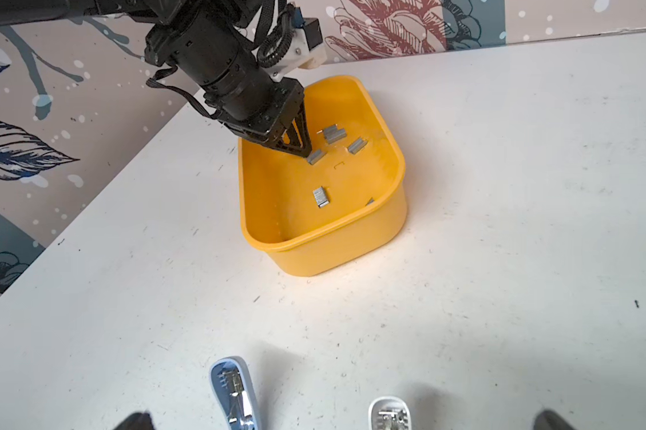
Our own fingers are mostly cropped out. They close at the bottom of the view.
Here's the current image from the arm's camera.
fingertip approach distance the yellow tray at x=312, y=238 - 8.6 inches
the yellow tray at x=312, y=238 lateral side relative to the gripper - left
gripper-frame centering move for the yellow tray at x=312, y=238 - left by 0.9 inches, then down by 3.1 inches
